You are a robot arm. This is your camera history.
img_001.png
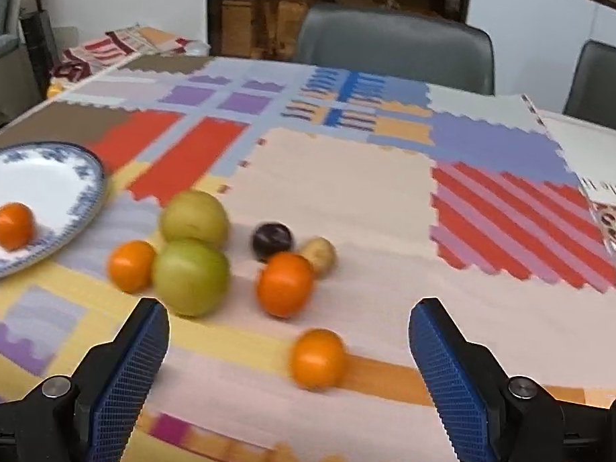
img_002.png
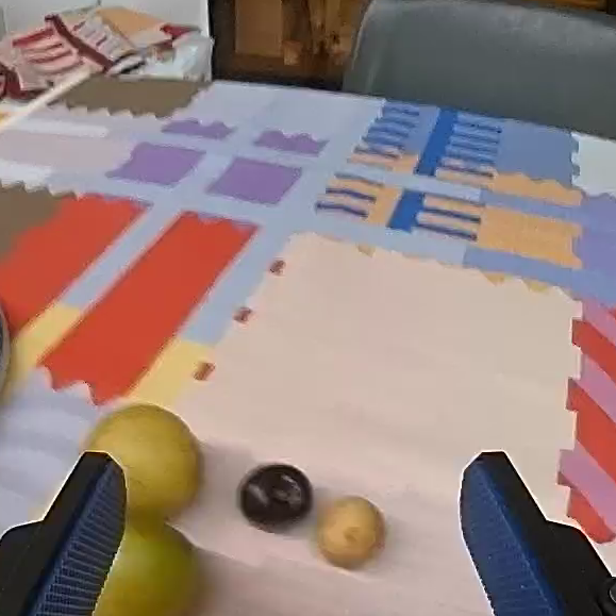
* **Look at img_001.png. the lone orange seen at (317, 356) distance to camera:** 204 millimetres
